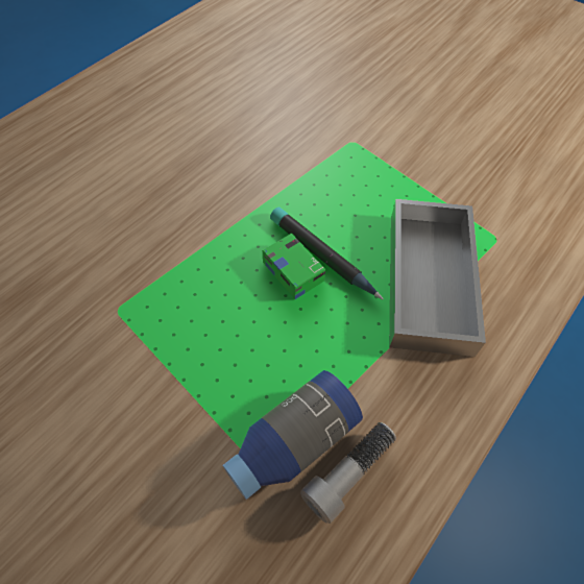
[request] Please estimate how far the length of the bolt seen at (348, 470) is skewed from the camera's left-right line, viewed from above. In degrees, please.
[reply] Roughly 44°
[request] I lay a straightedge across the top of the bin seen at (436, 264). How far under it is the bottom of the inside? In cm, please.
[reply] Roughly 2.3 cm
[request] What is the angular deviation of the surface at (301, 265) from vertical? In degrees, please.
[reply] Roughly 90°
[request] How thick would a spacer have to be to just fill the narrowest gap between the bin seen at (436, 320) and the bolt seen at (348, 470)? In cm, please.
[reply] Roughly 7.7 cm
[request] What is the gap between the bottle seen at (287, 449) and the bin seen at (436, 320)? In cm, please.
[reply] Roughly 7.3 cm
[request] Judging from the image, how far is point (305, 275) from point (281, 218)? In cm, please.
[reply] Roughly 7.9 cm
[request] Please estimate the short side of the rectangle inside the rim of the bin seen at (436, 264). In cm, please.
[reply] Roughly 6.7 cm
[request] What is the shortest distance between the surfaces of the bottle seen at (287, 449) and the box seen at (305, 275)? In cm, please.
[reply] Roughly 8.9 cm
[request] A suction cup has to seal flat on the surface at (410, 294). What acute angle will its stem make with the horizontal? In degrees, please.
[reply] Roughly 90°
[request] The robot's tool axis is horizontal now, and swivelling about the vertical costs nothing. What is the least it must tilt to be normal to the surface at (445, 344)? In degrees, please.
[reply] Roughly 0°
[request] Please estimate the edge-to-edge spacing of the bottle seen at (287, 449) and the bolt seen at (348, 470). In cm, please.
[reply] Roughly 0.9 cm
